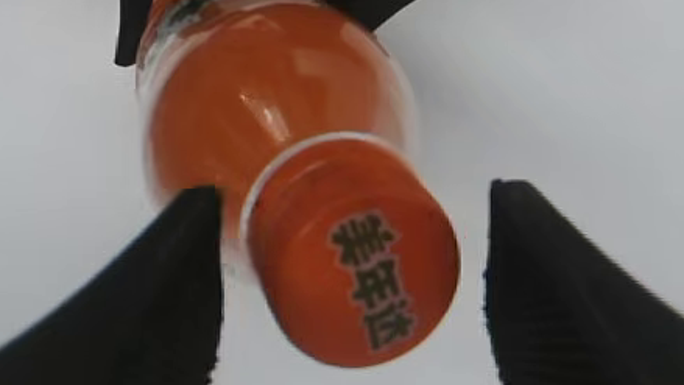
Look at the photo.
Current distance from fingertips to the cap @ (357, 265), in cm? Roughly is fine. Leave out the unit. 1
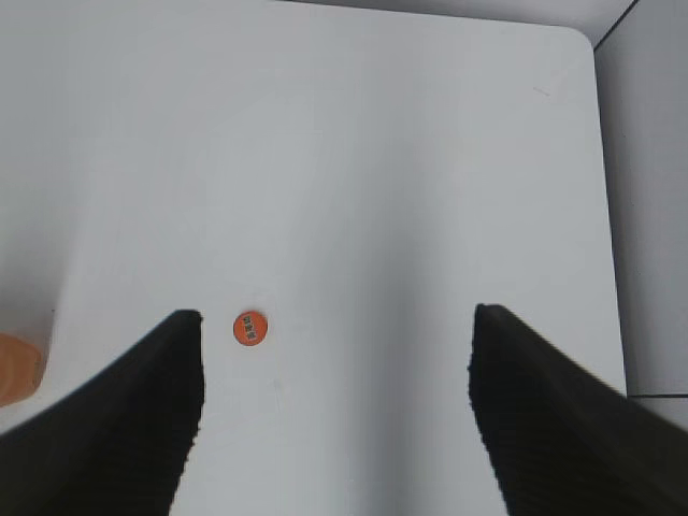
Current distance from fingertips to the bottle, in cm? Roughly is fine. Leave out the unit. 40
